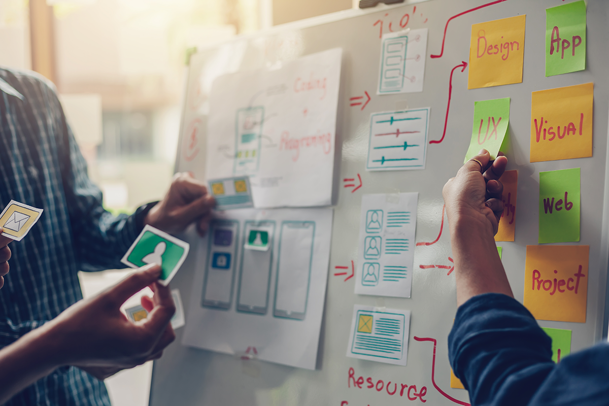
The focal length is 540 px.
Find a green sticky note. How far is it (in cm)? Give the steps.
Position in the image: (559, 205)
Endpoints: (557, 241), (561, 169)
Apparent size = √((561 - 557)² + (241 - 169)²) = 72 px
Physical size ≈ 6.9 cm
Depth = focal length · physical size / apparent size = 540 · 6.9 / 72 = 51.8 cm
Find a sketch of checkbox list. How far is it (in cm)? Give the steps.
Position in the image: (398, 140)
Endpoints: (371, 170), (428, 107)
Apparent size = √((428 - 371)² + (170 - 107)²) = 85 px
Physical size ≈ 9.4 cm
Depth = focal length · physical size / apparent size = 540 · 9.4 / 85 = 59.7 cm
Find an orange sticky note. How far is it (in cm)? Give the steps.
Position in the image: (561, 123)
Endpoints: (548, 160), (577, 85)
Apparent size = √((577 - 548)² + (160 - 85)²) = 80 px
Physical size ≈ 7.8 cm
Depth = focal length · physical size / apparent size = 540 · 7.8 / 80 = 52.6 cm
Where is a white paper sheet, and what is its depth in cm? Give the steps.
Position in the image: (262, 285)
Endpoints: (231, 353), (297, 210)
Apparent size = √((297 - 231)² + (353 - 210)²) = 157 px
Physical size ≈ 19.6 cm
Depth = focal length · physical size / apparent size = 540 · 19.6 / 157 = 67.4 cm
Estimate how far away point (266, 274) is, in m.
0.671
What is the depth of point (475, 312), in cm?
41.6
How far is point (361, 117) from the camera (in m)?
0.629
